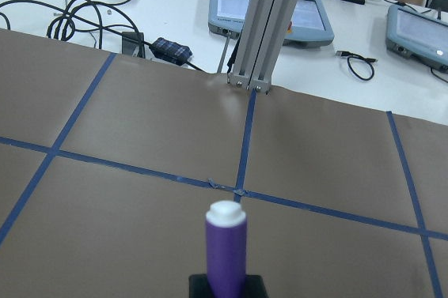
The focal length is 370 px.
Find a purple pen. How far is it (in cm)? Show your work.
Position in the image: (225, 218)
Opposite edges: (208, 277), (244, 277)
Size in the image = 244 − 208 = 36 px
Physical size ≈ 1.4 cm
Distance from the camera = focal length × physical size ÷ size in the image = 370 × 1.4 ÷ 36 = 14.4 cm
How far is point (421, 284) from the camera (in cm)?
41.6
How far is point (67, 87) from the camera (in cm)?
55.5
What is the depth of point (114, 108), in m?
0.54
